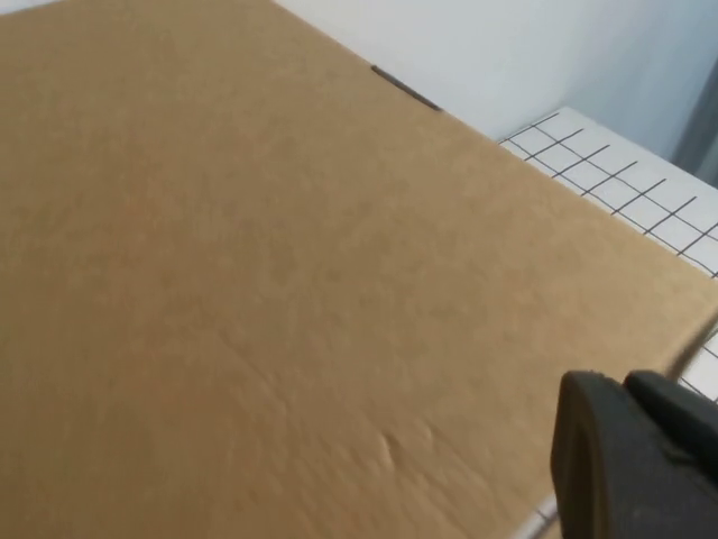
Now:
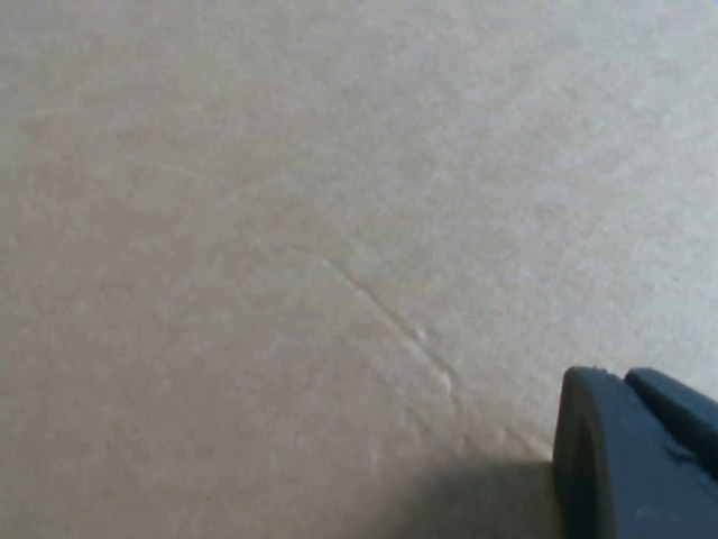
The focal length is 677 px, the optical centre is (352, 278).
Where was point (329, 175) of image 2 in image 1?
[225, 285]
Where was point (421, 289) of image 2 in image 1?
[275, 353]
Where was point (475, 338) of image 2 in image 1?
[305, 382]
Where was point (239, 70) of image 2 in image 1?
[175, 221]
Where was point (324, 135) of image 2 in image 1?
[226, 260]
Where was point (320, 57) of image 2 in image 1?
[229, 211]
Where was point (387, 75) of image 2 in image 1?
[272, 221]
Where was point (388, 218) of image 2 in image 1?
[260, 311]
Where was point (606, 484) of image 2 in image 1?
on the gripper
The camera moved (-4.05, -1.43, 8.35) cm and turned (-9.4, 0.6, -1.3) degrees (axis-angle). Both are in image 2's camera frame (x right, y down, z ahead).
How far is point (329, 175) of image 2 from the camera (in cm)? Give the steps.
In image 1: (225, 285)
Lens distortion: small
With the camera's turn undone = (225, 285) rotated by (9.4, -0.6, 1.3) degrees = (217, 170)
Shift in x = 217 - 329 = -112 px
Pixels from centre = 217 - 352 = -135 px
Depth = (focal length * move right - pixels from centre * move ahead) / shift = (677 * (-4.05) - (-135) * 8.35) / (-112) = (-2741.85 - (-1127.25)) / (-112) = -1614.6 / (-112) = 14.4 cm
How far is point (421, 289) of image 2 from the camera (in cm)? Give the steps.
In image 1: (275, 353)
Lens distortion: small
With the camera's turn undone = (275, 353) rotated by (9.4, -0.6, 1.3) degrees = (268, 240)
Shift in x = 268 - 421 = -153 px
Pixels from centre = 268 - 352 = -84 px
Depth = (focal length * move right - pixels from centre * move ahead) / shift = (677 * (-4.05) - (-84) * 8.35) / (-153) = (-2741.85 - (-701.4)) / (-153) = -2040.45 / (-153) = 13.3 cm
